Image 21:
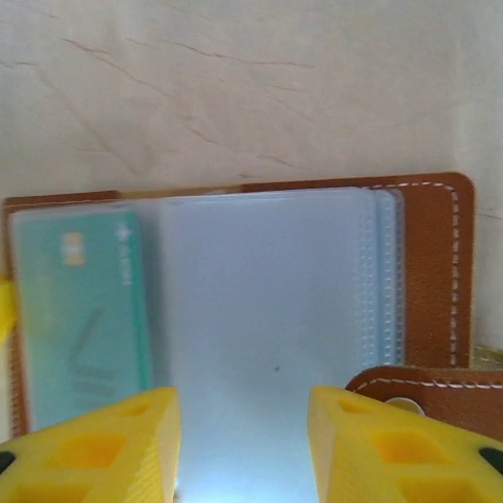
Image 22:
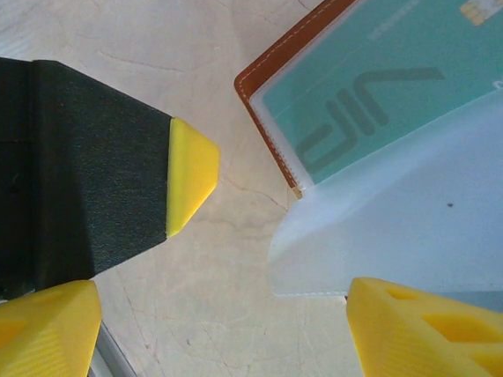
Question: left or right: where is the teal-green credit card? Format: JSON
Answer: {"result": "right"}

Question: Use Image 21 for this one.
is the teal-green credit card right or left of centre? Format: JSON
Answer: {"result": "left"}

